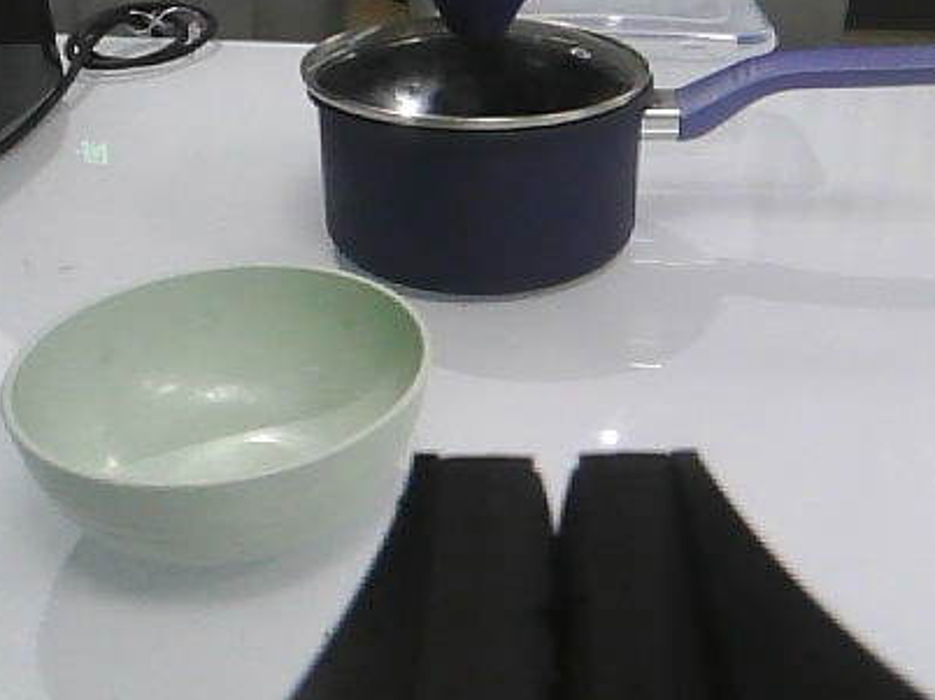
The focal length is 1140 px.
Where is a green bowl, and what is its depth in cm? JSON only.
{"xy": [208, 417], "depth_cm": 45.4}
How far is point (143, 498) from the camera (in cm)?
32.8
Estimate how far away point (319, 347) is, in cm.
45.3
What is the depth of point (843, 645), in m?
0.08
